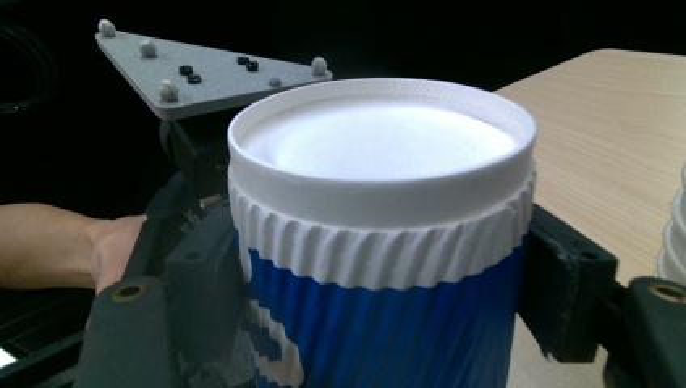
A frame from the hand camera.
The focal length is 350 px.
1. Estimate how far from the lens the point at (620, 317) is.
65 millimeters
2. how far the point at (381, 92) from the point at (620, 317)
68 millimeters
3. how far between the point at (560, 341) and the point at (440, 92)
59 millimeters
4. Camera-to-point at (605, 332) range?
68 millimeters
